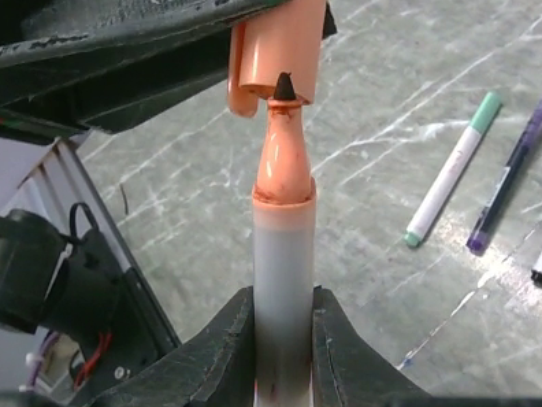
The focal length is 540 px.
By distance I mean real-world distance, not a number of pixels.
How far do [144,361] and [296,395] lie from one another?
0.348 metres

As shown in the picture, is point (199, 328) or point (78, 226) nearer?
point (199, 328)

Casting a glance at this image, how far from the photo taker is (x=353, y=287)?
38.0 centimetres

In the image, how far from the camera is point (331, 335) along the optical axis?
0.103 meters

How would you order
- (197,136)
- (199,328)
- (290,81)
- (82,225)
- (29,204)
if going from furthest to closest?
(29,204)
(82,225)
(197,136)
(199,328)
(290,81)

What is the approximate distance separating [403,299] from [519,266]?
0.253ft

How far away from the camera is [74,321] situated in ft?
1.536

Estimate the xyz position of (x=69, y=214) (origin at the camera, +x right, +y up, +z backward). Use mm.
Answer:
(-232, -13, -632)

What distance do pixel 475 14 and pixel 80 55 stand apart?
38.9cm

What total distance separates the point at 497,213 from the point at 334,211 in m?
0.125

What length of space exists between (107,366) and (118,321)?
40 millimetres

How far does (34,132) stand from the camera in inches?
6.36

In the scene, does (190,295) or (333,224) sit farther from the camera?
(190,295)

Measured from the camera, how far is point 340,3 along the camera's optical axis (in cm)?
53.2

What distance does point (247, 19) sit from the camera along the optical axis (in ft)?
0.397

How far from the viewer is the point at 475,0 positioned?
0.436 m

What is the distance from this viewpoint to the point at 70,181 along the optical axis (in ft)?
2.186

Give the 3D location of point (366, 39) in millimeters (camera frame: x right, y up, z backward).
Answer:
(86, 148, -489)

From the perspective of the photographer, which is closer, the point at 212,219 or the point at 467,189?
the point at 467,189

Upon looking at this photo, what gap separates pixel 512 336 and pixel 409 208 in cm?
11.6

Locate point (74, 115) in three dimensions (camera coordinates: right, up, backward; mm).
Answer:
(-56, 25, -160)

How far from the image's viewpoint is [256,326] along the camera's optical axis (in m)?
0.125

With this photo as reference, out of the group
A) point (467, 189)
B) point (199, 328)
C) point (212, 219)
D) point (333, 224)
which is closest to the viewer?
point (467, 189)
